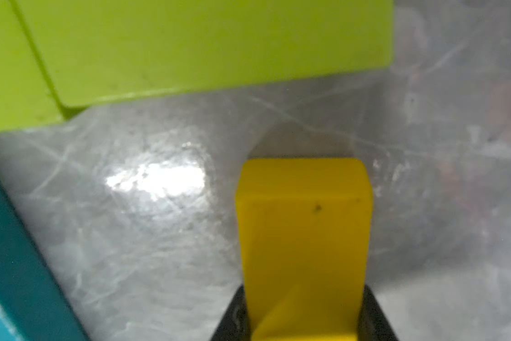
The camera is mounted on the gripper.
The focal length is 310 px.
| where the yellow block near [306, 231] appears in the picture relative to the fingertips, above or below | above |
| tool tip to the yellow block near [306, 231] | 3.9 centimeters |
